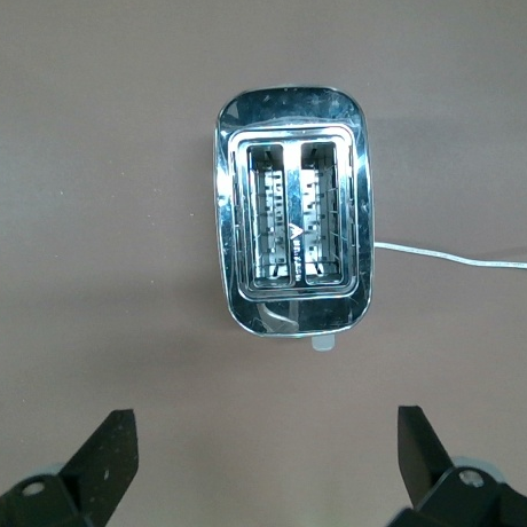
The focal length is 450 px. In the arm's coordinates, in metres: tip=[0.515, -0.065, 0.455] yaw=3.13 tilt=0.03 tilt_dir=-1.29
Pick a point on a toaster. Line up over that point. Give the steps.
Toaster: pixel (292, 210)
Spot straight below the gripper: (285, 288)
Offset right in the image ≈ 0.007 m
Offset up in the image ≈ 0.077 m
Image right, in the arm's axes = (cos(yaw), sin(yaw)) = (cos(3.13), sin(3.13)) = (-1.000, 0.012)
Image up, in the arm's axes = (-sin(yaw), cos(yaw)) = (-0.012, -1.000)
Move = offset right × image right + offset up × image up = 0.007 × (-1.000, 0.012) + 0.077 × (-0.012, -1.000) = (-0.008, -0.077) m
New position = tip + move = (0.515, -0.065) + (-0.008, -0.077) = (0.507, -0.142) m
Distance to move = √((-0.008)² + (-0.077)²) = 0.077 m
Lined up to begin with (within 0.02 m)? 0.077 ≥ 0.02, so no
